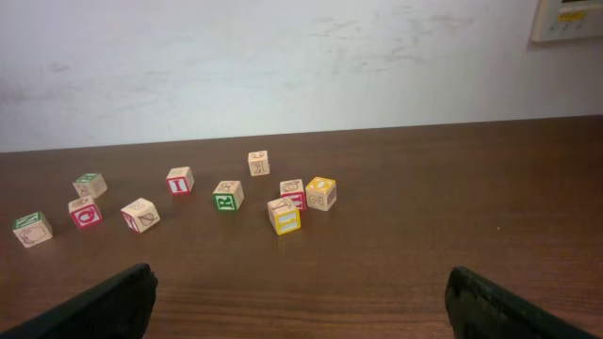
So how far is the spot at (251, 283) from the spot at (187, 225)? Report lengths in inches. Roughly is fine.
Approx. 6 inches

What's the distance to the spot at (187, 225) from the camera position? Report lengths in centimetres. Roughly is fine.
Approx. 40 centimetres

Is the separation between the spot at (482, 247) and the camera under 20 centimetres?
No

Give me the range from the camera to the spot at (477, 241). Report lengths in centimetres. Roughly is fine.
Approx. 33 centimetres

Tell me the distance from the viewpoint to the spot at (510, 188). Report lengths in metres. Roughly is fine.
Approx. 0.40 metres

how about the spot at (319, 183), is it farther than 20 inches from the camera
No

